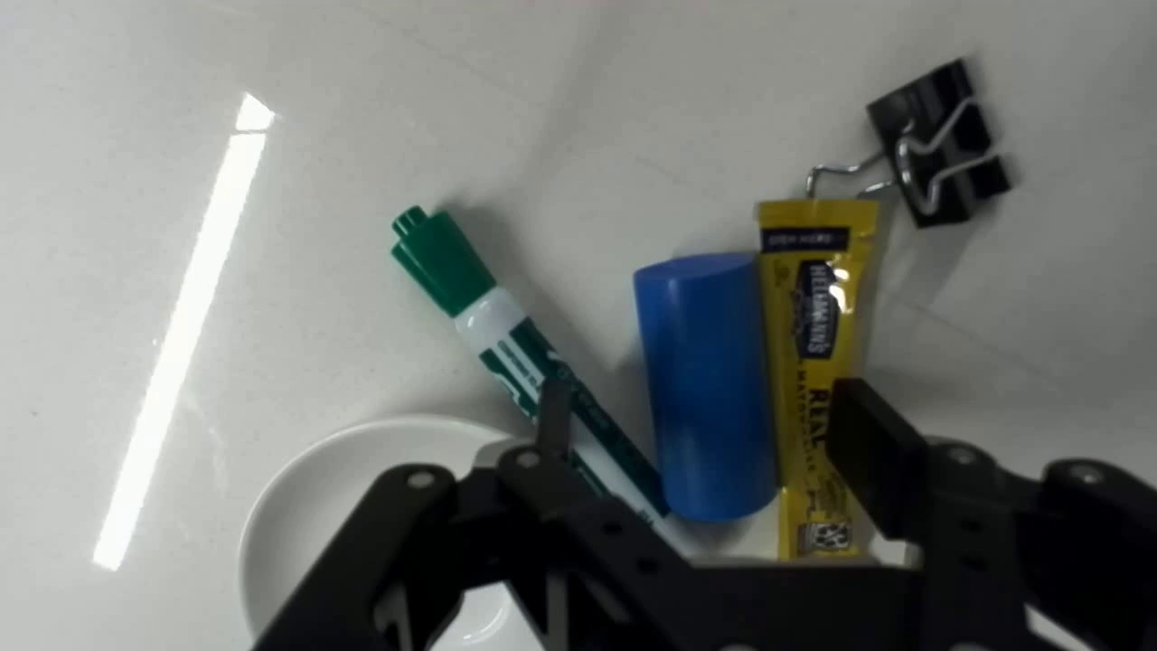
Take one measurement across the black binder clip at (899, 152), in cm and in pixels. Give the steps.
Actual size ≈ 3.2 cm
Edge pixels: (873, 101), (936, 226)
Size in pixels = √((936 − 873)² + (226 − 101)²) = 140 px
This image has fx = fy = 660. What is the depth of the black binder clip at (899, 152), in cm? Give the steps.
Depth = focal length × actual size / size in pixels = 660 × 3.2 / 140 = 15.1 cm
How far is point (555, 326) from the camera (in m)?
0.179
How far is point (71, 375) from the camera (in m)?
0.205
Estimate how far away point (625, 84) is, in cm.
15.9
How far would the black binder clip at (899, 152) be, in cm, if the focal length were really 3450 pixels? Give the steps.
Depth = focal length × actual size / size in pixels = 3450 × 3.2 / 140 = 78.9 cm
